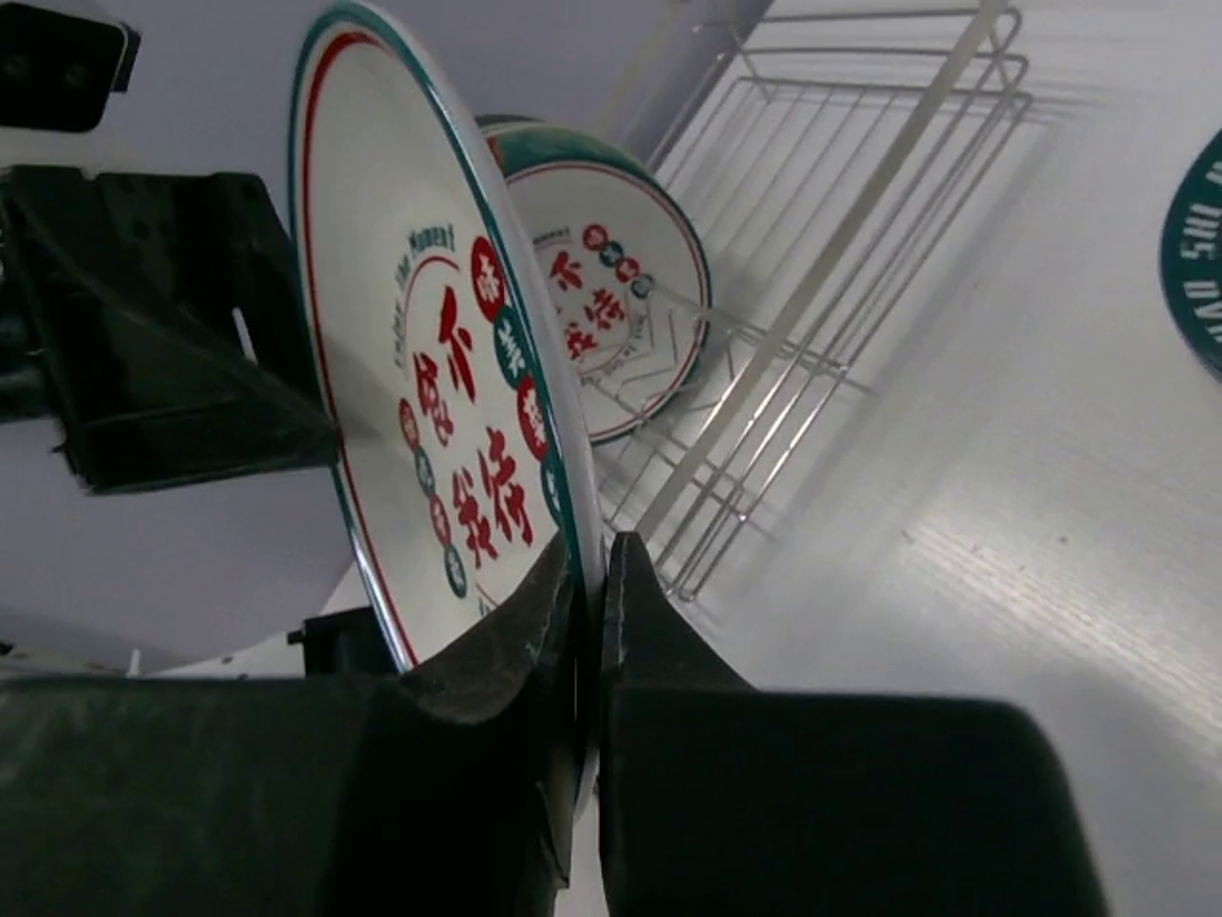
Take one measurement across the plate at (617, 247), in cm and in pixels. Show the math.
Physical size ≈ 20.0 cm
Opposite edges: (572, 128), (668, 404)
Size in pixels = sqrt((668 - 572)^2 + (404 - 128)^2) = 292 px
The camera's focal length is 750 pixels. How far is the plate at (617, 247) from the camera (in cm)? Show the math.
Depth = focal length * physical size / size in pixels = 750 * 20.0 / 292 = 51.4 cm
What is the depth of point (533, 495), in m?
0.17
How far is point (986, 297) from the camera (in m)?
0.42
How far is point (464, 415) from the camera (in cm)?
19.3
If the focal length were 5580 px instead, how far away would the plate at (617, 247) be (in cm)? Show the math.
Depth = focal length * physical size / size in pixels = 5580 * 20.0 / 292 = 382.2 cm
